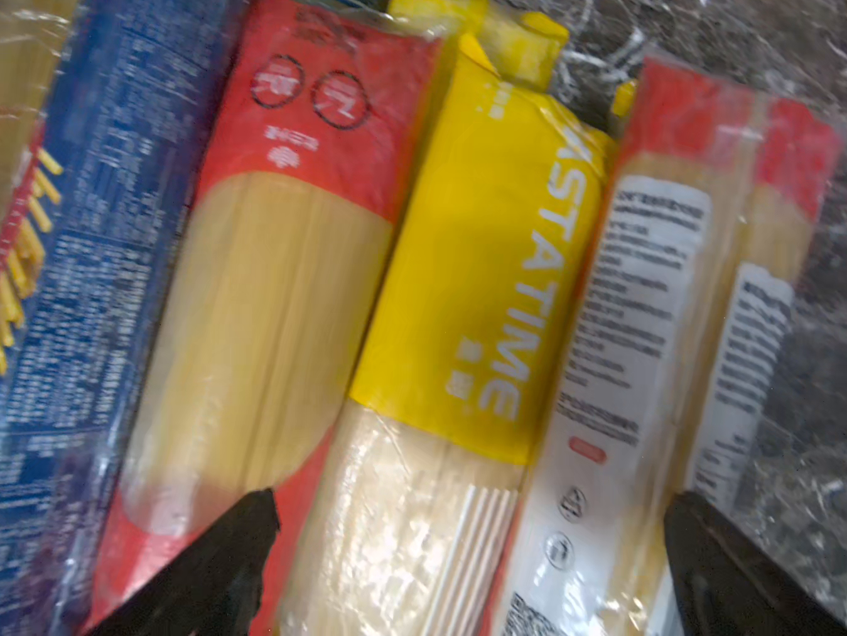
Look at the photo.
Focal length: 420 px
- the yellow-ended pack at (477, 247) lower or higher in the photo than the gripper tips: higher
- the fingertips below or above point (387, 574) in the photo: above
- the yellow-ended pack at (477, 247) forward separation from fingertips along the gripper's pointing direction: 95 mm
